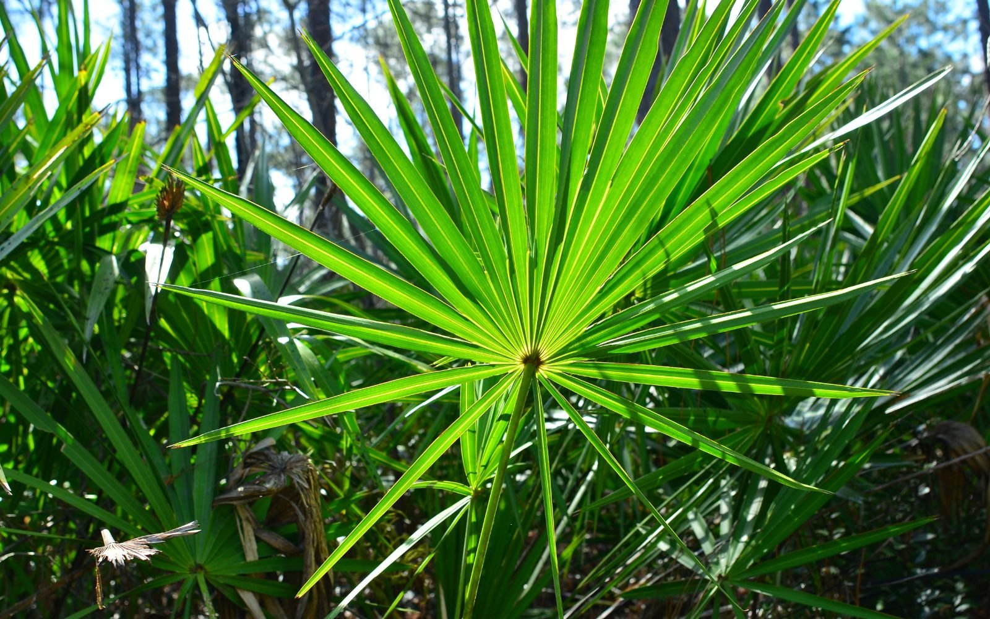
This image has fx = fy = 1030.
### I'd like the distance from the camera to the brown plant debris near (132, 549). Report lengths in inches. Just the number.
48.8

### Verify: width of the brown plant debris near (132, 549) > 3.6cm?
Yes.

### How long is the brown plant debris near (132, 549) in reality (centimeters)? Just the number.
13.0

